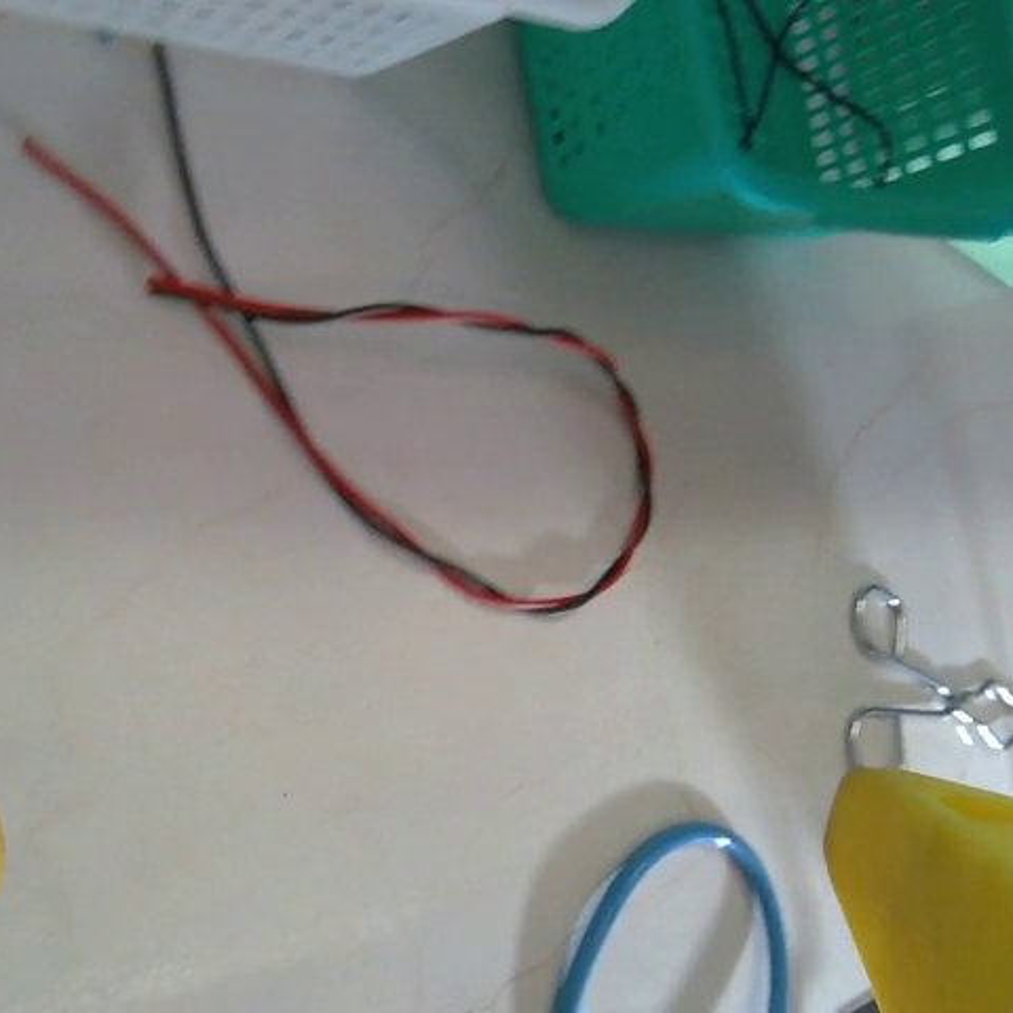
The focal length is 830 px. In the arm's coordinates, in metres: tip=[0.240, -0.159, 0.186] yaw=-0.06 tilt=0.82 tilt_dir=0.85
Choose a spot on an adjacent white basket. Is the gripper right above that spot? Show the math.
Adjacent white basket: at (334, 36)
Spot straight below the gripper: (81, 714)
Error right in the image ≈ 0.058 m
Error up in the image ≈ 0.210 m
Image right, in the arm's axes = (cos(yaw), sin(yaw)) = (cos(-0.06), sin(-0.06)) = (0.998, -0.060)
Image up, in the arm's axes = (-sin(yaw), cos(yaw)) = (0.060, 0.998)
Move = error right × image right + error up × image up = 0.058 × (0.998, -0.060) + 0.210 × (0.060, 0.998) = (0.070, 0.206) m
Target = tip + move = (0.240, -0.159) + (0.070, 0.206) = (0.310, 0.047) m
Length of the move = √(0.070² + 0.206²) = 0.218 m
Lined up (within 0.02 m)? 0.218 ≥ 0.02, so no
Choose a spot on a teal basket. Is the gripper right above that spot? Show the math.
Teal basket: at (672, 117)
Spot straight below the gripper: (81, 714)
Error right in the image ≈ 0.157 m
Error up in the image ≈ 0.189 m
Image right, in the arm's axes = (cos(yaw), sin(yaw)) = (cos(-0.06), sin(-0.06)) = (0.998, -0.060)
Image up, in the arm's axes = (-sin(yaw), cos(yaw)) = (0.060, 0.998)
Move = error right × image right + error up × image up = 0.157 × (0.998, -0.060) + 0.189 × (0.060, 0.998) = (0.168, 0.179) m
Target = tip + move = (0.240, -0.159) + (0.168, 0.179) = (0.408, 0.020) m
Length of the move = √(0.168² + 0.179²) = 0.245 m
Lined up (within 0.02 m)? 0.245 ≥ 0.02, so no
